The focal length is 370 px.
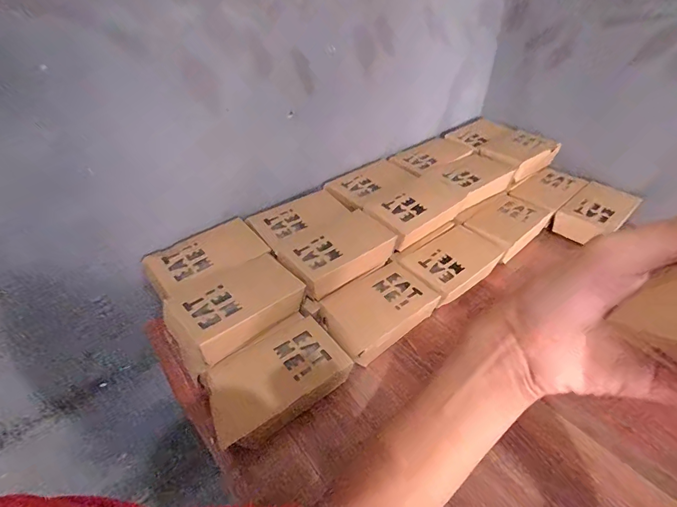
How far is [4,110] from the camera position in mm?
329

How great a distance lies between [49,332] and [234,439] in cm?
30.9

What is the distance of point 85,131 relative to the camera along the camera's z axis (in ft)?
1.381

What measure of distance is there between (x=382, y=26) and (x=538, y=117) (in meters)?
0.398

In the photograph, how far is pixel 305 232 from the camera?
0.544 meters

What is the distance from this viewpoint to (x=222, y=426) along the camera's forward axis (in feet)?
1.294

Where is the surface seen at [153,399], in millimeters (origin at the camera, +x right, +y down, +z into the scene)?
(-301, 237, 608)

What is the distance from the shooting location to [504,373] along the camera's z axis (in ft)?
0.714

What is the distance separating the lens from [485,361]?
0.223 m

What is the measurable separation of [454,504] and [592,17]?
78.4 centimetres

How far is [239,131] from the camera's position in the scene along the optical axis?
576 millimetres

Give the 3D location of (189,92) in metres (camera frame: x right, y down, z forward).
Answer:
(-0.187, -0.201, 0.468)

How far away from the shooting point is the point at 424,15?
0.613 metres

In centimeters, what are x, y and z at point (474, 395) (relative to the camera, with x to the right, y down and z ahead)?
(8.4, 8.8, 23.1)

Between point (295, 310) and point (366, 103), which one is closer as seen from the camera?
point (295, 310)

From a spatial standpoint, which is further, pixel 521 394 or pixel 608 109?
pixel 608 109

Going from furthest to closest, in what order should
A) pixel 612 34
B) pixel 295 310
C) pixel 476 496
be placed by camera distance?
1. pixel 612 34
2. pixel 295 310
3. pixel 476 496

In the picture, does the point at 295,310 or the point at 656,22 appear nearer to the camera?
the point at 295,310

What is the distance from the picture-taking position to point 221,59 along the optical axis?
0.459 metres

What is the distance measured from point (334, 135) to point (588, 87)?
482mm

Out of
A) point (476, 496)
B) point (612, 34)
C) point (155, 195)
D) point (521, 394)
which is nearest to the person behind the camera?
point (521, 394)

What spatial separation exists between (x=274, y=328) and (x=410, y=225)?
9.68 inches

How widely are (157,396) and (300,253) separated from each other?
0.353 meters
